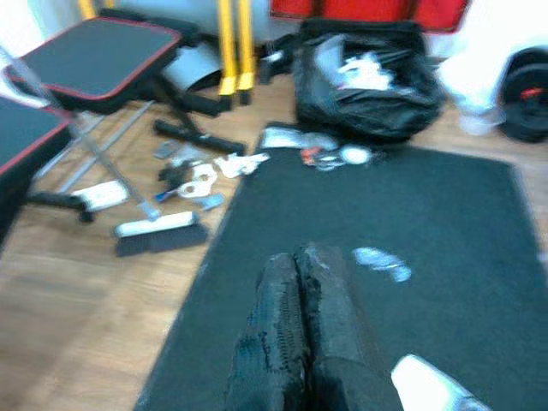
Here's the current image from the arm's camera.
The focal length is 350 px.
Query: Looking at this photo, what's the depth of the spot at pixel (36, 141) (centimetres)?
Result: 57 cm
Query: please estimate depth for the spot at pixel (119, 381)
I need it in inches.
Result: 29 in
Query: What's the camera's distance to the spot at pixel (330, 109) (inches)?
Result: 43 in
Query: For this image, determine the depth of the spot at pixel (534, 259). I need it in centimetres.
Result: 97 cm
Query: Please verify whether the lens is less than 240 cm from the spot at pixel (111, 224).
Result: Yes
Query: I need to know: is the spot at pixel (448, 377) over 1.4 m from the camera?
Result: No
